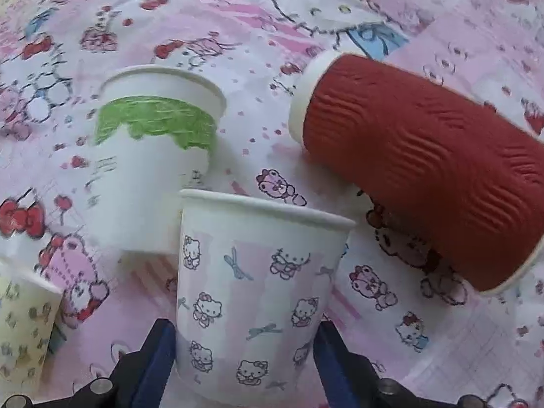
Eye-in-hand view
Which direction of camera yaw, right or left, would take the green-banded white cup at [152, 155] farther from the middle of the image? right
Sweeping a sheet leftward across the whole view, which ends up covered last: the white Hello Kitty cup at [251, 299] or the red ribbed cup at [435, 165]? the white Hello Kitty cup
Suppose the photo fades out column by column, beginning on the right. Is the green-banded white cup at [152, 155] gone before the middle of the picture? no
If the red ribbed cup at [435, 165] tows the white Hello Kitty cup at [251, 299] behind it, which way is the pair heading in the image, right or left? right
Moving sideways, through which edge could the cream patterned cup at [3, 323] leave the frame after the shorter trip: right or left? left
